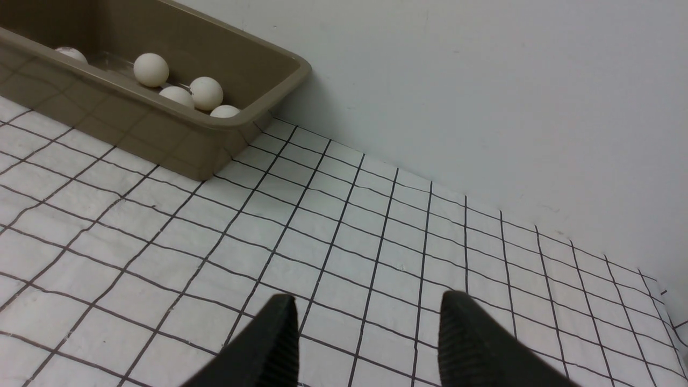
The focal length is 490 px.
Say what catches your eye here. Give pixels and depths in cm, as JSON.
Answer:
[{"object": "box", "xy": [178, 134], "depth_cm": 45.2}]

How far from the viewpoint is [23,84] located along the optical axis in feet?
1.56

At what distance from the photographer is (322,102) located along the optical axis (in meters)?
0.63

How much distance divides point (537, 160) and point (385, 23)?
0.24 meters

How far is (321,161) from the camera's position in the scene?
1.966 feet

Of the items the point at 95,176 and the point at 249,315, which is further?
the point at 95,176

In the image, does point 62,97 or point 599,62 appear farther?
point 599,62

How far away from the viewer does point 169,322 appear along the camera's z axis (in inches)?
13.96

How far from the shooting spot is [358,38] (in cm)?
57.5

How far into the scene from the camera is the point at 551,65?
0.54m

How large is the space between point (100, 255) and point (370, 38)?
37.0cm

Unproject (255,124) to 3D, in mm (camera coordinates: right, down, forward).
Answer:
(-111, -86, 544)

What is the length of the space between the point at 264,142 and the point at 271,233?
166mm

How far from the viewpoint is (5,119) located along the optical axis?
0.48 meters

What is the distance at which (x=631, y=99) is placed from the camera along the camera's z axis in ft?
1.76

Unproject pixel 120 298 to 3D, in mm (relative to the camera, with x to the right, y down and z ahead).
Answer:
(-172, 70, 359)

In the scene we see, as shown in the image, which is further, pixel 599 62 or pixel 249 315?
pixel 599 62

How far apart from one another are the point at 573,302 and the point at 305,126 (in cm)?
38.8
